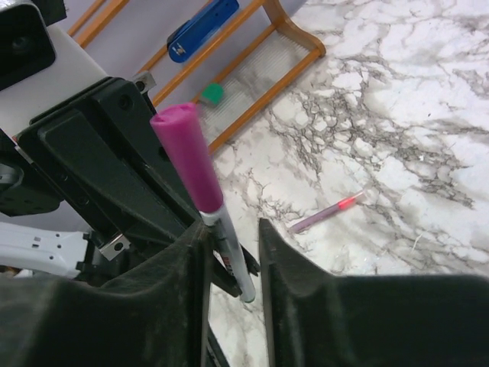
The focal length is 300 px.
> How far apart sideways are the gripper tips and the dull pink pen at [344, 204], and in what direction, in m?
right 0.148
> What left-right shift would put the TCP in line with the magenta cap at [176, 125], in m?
left 0.012
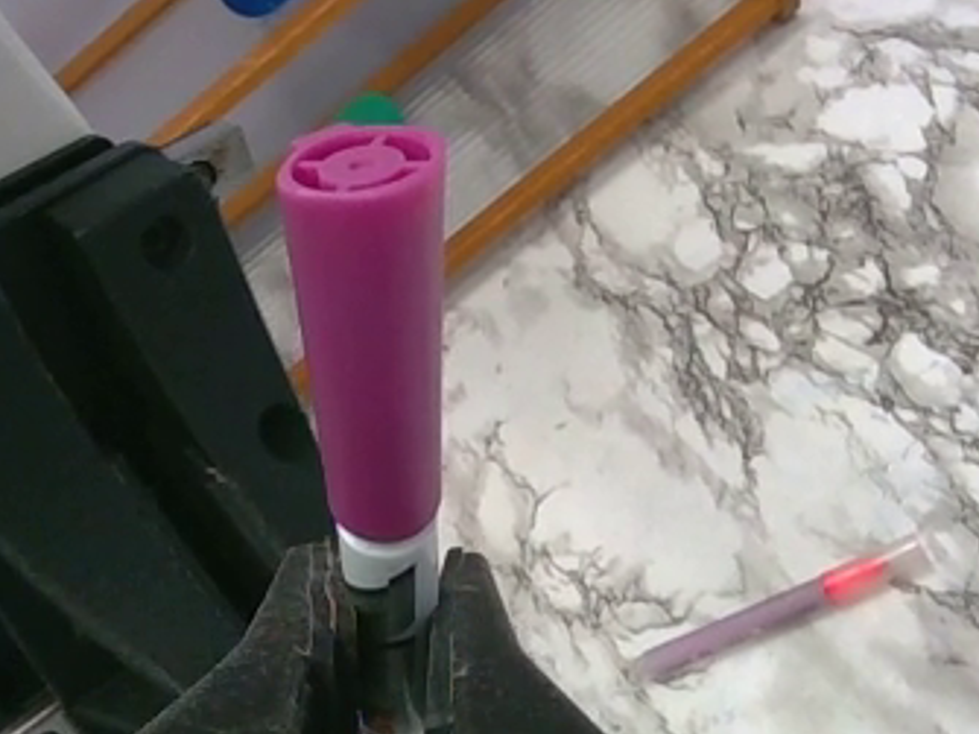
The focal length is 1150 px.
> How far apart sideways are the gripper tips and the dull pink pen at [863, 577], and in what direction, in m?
right 0.166
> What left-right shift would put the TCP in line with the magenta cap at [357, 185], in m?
left 0.001
